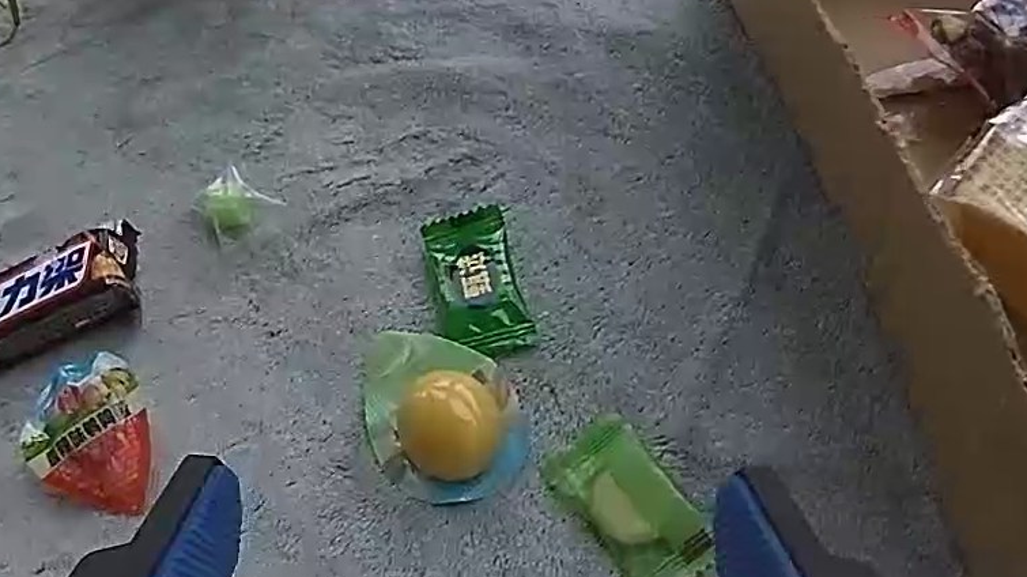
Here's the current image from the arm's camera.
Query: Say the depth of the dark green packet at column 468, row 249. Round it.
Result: The camera sees the dark green packet at column 468, row 249 at a depth of 24cm.
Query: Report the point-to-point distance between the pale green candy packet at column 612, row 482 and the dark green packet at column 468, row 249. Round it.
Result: The distance from the pale green candy packet at column 612, row 482 to the dark green packet at column 468, row 249 is 8cm.
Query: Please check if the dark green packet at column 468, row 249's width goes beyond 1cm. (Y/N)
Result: Y
